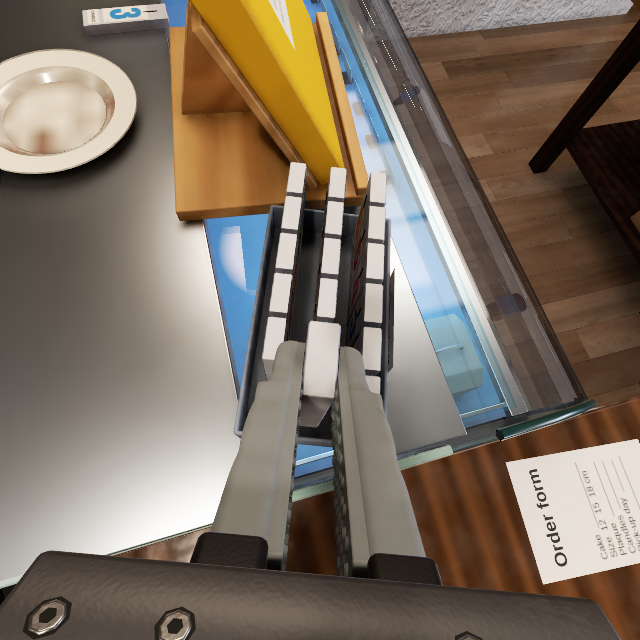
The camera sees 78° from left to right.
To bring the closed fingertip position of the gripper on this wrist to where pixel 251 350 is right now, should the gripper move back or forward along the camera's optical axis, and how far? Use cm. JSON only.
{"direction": "forward", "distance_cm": 14.0}

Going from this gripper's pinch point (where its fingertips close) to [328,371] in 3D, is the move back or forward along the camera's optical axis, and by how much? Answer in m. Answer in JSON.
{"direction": "back", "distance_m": 0.030}

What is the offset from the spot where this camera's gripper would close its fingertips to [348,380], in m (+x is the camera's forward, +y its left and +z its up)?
(-0.032, -0.011, -0.003)

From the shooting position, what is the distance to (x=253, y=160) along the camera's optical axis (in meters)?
0.39

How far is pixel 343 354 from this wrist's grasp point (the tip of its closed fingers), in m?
0.01

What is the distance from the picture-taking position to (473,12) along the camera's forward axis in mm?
2290

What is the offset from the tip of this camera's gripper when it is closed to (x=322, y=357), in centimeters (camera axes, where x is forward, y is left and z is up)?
(-2.9, -0.2, 0.5)

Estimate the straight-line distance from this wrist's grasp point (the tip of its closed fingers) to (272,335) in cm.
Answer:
7.8

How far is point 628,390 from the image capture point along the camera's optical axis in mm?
1619

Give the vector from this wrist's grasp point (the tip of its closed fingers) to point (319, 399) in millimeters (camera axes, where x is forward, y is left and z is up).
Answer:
(-31, -1, -10)

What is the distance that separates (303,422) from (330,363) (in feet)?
0.25

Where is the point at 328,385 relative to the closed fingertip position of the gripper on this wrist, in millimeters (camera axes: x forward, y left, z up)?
(-32, -4, -5)

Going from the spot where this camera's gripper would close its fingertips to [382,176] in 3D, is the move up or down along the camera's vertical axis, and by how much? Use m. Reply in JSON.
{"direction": "up", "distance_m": 0.124}

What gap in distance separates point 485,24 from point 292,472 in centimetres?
309.6

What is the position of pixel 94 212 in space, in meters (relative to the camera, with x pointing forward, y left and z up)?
(0.375, 0.216, 0.103)

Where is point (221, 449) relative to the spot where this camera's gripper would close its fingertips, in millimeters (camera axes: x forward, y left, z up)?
(139, 76, -83)

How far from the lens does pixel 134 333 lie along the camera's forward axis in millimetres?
335

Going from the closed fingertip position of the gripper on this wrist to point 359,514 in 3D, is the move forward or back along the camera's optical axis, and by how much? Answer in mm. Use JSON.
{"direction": "back", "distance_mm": 86}

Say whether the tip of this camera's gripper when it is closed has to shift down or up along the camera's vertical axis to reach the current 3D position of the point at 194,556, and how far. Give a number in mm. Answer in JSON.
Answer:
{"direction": "down", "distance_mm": 21}

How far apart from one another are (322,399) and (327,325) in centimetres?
2.7
